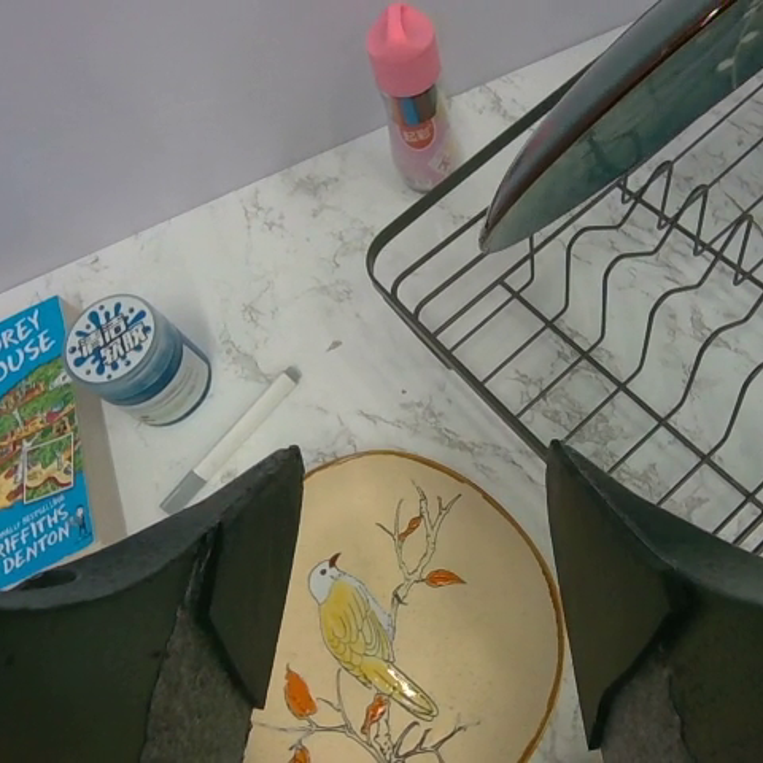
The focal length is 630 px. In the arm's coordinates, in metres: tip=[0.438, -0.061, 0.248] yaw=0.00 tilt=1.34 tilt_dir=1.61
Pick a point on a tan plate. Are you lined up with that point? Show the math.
Tan plate: at (445, 674)
Spot straight below the gripper: (497, 588)
Error right in the picture ≈ -0.031 m
Error up in the picture ≈ -0.043 m
Picture right, in the arm's axes = (cos(yaw), sin(yaw)) = (cos(0.00), sin(0.00)) = (1.000, 0.000)
Picture up, in the arm's axes = (-sin(yaw), cos(yaw)) = (0.000, 1.000)
Move = error right * picture right + error up * picture up = -0.031 * (1.000, 0.000) + (-0.043) * (0.000, 1.000) = (-0.031, -0.043) m
Goal = tip + move = (0.438, -0.061) + (-0.031, -0.043) = (0.407, -0.104) m
Length of the move = sqrt((-0.031)^2 + (-0.043)^2) = 0.053 m
Lined up (within 0.02 m)? 0.053 >= 0.02, so no
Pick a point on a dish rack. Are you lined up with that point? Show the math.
Dish rack: at (711, 329)
Spot straight below the gripper: (497, 588)
Error right in the picture ≈ 0.144 m
Error up in the picture ≈ 0.156 m
Picture right, in the arm's axes = (cos(yaw), sin(yaw)) = (cos(0.00), sin(0.00)) = (1.000, 0.000)
Picture up, in the arm's axes = (-sin(yaw), cos(yaw)) = (0.000, 1.000)
Move = error right * picture right + error up * picture up = 0.144 * (1.000, 0.000) + 0.156 * (0.000, 1.000) = (0.144, 0.156) m
Goal = tip + move = (0.438, -0.061) + (0.144, 0.156) = (0.582, 0.095) m
Length of the move = sqrt(0.144^2 + 0.156^2) = 0.212 m
Lined up (within 0.02 m)? 0.212 >= 0.02, so no
